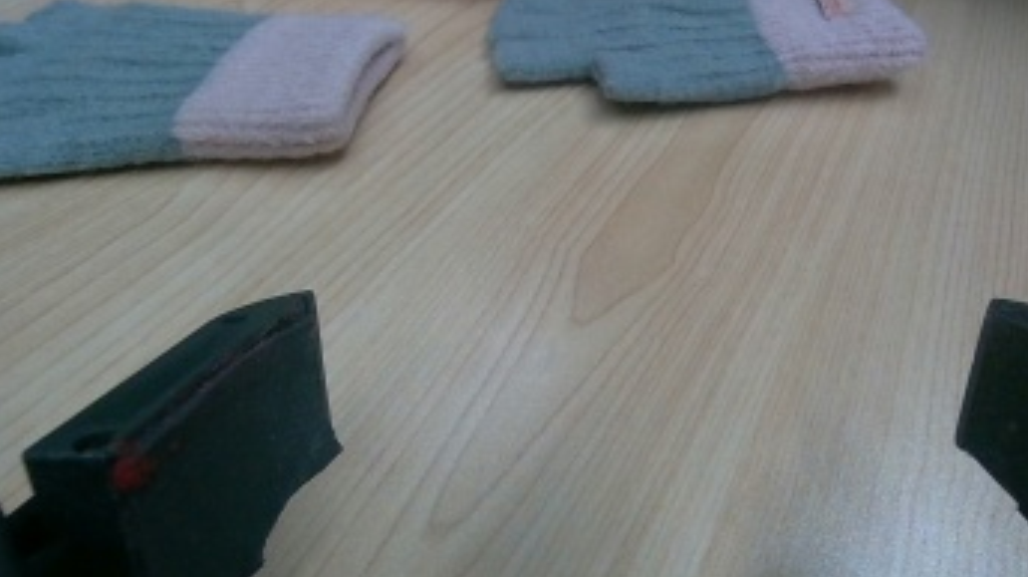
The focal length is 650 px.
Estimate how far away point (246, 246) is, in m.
0.18
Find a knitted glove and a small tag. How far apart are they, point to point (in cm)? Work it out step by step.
Knitted glove: pixel (730, 37), depth ≈ 24.1 cm
Small tag: pixel (835, 1), depth ≈ 25.0 cm
Gap in the image plane ≈ 4.6 cm
Depth gap = 25.0 - 24.1 = 0.9 cm
Distance = √(gap in the image plane² + depth gap²) = √(4.6² + 0.9²) = 4.7 cm
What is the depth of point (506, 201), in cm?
19.3
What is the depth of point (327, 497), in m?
0.13
